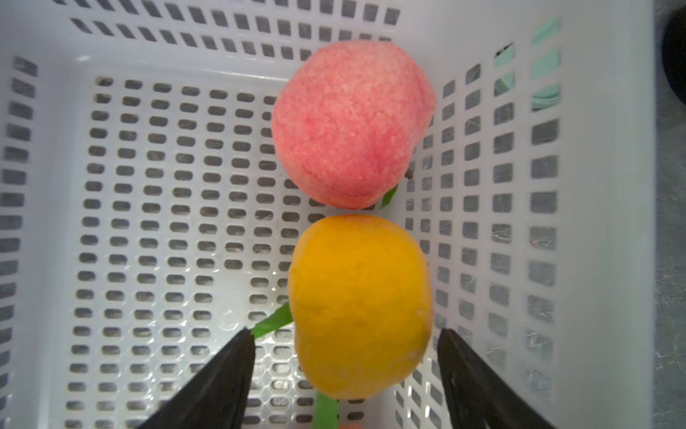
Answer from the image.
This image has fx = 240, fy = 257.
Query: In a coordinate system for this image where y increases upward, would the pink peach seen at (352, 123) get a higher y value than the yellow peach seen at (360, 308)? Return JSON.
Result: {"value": "yes"}
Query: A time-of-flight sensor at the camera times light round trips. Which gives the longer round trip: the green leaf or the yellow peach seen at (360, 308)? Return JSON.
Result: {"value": "the green leaf"}
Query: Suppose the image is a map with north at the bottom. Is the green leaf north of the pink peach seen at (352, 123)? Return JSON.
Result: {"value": "yes"}
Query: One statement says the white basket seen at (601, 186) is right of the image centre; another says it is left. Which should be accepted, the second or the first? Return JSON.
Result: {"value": "the first"}
